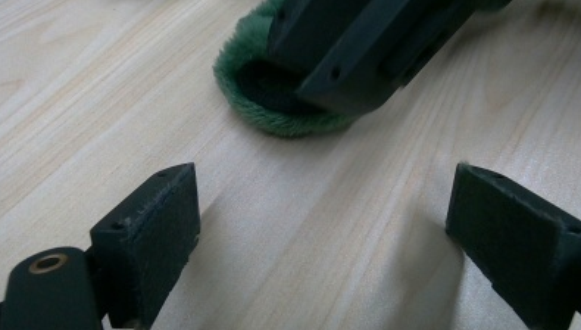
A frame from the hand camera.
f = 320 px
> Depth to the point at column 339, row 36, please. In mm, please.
97 mm
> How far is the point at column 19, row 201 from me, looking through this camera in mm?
109 mm
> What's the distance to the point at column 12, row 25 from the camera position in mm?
150 mm
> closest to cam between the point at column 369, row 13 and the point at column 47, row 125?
The point at column 369, row 13
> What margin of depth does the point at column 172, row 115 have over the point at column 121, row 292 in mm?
68 mm
